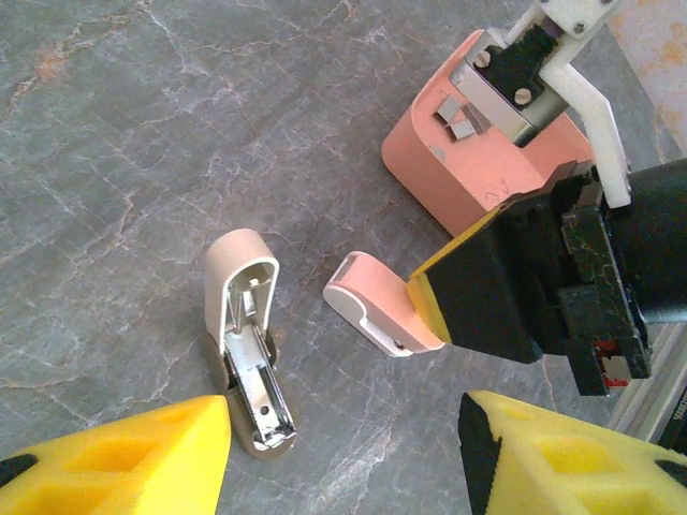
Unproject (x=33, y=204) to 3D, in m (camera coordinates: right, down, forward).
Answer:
(-0.131, -0.023, 0.180)

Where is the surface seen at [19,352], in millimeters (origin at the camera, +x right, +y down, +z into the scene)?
(-126, 37, 165)

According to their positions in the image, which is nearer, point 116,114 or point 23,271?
point 23,271

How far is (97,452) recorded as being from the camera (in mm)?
71

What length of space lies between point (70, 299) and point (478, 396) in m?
0.17

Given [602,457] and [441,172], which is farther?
[441,172]

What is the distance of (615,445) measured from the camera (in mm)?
66

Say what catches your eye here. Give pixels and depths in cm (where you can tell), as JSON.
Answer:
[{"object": "pink stapler", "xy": [376, 306], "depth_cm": 20.7}, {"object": "beige mini stapler", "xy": [242, 343], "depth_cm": 18.4}, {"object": "salmon tray", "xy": [472, 182]}]

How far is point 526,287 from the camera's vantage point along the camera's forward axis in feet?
0.52

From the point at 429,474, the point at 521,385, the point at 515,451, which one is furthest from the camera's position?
the point at 521,385

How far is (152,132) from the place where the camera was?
0.693 feet

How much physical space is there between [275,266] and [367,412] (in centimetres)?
11.6

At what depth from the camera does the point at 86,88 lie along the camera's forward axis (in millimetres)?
202

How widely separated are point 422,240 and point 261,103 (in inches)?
5.12

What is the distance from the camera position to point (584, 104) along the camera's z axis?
13.2cm

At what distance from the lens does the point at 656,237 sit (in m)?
0.13

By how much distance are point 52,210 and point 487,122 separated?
294 mm

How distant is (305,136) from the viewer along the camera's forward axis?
0.830ft
